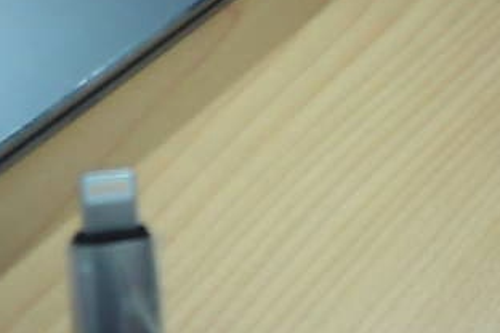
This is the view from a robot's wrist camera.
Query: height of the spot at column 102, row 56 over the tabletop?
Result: It's 1.8 centimeters up.
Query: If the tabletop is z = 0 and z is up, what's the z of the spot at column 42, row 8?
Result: Its height is 1.9 centimeters.
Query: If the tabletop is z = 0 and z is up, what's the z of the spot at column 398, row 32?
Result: It's 0.0 centimeters up.
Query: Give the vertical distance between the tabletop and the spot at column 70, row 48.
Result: It's 1.9 centimeters up.
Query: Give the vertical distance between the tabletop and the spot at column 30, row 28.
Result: Its height is 1.9 centimeters.
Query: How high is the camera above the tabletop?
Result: It's 16.4 centimeters up.
